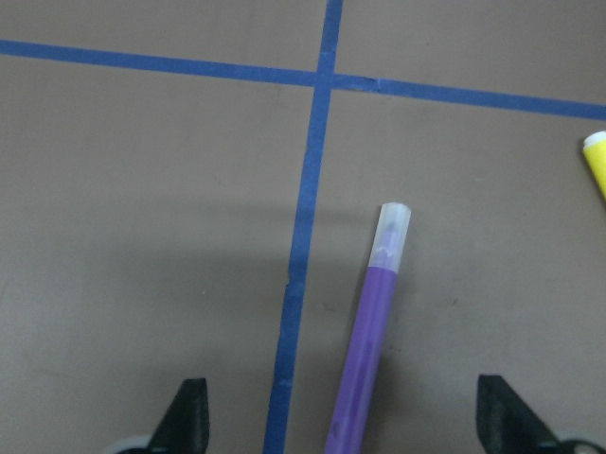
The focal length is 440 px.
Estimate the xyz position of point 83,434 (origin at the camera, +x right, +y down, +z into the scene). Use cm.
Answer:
(-10.7, 10.0, 21.2)

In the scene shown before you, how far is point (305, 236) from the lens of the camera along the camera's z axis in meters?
0.234

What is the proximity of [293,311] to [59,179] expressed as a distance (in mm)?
151

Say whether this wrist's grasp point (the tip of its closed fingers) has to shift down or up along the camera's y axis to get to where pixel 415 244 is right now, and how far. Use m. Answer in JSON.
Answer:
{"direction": "up", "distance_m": 0.049}

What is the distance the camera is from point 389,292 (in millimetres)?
219

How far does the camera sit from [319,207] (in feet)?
0.779

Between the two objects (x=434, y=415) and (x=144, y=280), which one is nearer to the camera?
(x=434, y=415)

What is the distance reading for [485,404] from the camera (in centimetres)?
13.9

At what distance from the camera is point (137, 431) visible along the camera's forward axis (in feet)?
0.693

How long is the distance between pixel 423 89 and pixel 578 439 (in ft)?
0.639

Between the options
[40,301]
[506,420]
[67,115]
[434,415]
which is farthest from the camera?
[67,115]

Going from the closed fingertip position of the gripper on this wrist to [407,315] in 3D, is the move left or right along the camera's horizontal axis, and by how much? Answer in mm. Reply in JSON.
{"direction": "right", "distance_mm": 39}

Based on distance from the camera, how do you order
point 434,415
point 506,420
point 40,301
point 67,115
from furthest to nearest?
point 67,115, point 40,301, point 434,415, point 506,420

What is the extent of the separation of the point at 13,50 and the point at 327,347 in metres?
0.260

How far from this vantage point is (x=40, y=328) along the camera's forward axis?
22.6 centimetres

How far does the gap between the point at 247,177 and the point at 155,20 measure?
0.121 metres

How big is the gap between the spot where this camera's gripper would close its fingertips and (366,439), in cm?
6.6

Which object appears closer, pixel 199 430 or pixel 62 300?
pixel 199 430

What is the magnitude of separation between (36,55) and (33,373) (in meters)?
0.188

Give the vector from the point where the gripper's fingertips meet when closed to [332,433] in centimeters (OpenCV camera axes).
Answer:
(0.0, 3.8, 4.4)

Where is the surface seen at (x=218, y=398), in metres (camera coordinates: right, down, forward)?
(-0.042, 0.083, 0.214)

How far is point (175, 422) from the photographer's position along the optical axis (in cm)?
11.6

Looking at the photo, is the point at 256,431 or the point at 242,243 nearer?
the point at 256,431

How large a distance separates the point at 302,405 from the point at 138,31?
0.780 ft

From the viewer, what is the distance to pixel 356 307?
0.223 metres

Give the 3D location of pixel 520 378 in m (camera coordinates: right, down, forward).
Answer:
(0.104, 0.073, 0.212)

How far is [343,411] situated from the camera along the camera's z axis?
0.205m
